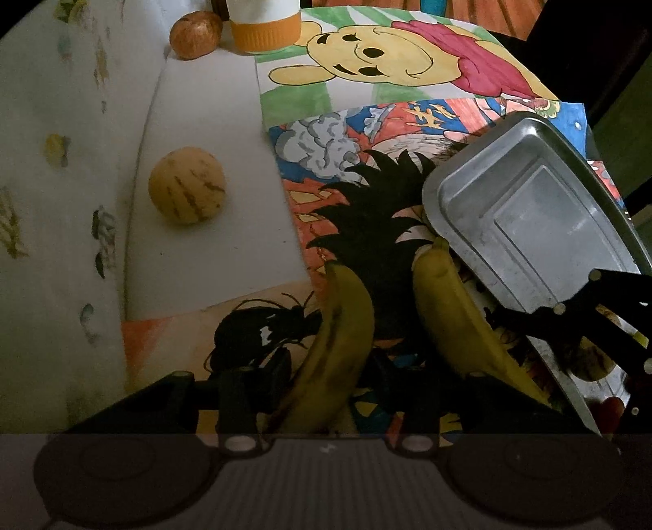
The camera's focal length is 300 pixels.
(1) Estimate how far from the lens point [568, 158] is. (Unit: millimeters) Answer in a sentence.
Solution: Seen from the camera, point [568, 158] lies at a depth of 213 mm.
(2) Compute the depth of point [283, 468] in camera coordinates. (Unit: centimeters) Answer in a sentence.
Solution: Point [283, 468] appears at a camera distance of 5.2 cm.
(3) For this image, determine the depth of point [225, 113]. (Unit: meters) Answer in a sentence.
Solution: From the lens, point [225, 113] is about 0.230 m away.
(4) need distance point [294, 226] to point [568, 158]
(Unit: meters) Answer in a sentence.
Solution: The straight-line distance between point [294, 226] and point [568, 158] is 0.278 m.
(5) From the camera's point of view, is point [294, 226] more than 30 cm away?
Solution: nope
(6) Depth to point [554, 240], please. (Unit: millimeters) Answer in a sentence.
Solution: From the viewpoint of this photo, point [554, 240] is 198 mm away.
